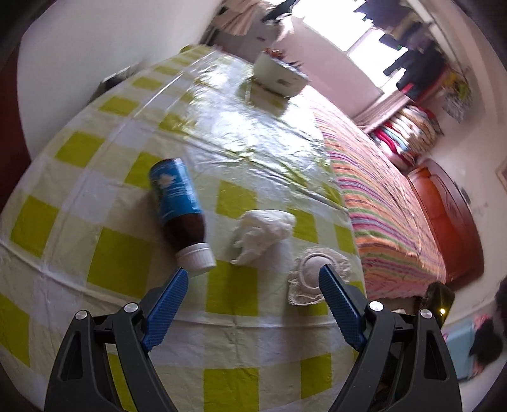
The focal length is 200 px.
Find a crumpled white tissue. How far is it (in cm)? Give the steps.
Position in the image: (261, 231)
Edges: (244, 212), (268, 249)
Apparent span = sqrt((268 - 244)**2 + (249 - 212)**2) = 44 px
Physical span ~ 4.7 cm
Depth = focal length * physical span / apparent span = 200 * 4.7 / 44 = 21.4 cm
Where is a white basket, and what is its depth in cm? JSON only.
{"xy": [279, 74], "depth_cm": 53.5}
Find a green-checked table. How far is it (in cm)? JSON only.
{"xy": [228, 292], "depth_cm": 18.4}
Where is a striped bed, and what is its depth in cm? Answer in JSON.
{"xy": [387, 203], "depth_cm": 62.9}
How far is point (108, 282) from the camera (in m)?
0.126
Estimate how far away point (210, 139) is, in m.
0.291
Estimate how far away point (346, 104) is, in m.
2.339
